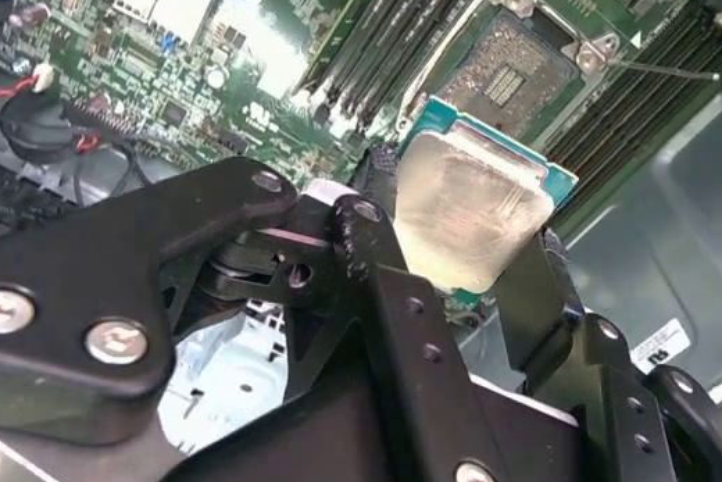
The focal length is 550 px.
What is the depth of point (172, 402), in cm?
29.9
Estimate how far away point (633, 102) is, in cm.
28.0
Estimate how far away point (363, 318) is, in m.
0.087
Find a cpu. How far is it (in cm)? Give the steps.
Position in the image: (471, 218)
Edge pixels: (398, 168), (525, 241)
Apparent size = √((525 - 398)² + (241 - 168)²) = 146 px
Real size ≈ 4.0 cm
Depth = focal length · real size / apparent size = 550 · 4.0 / 146 = 15.1 cm
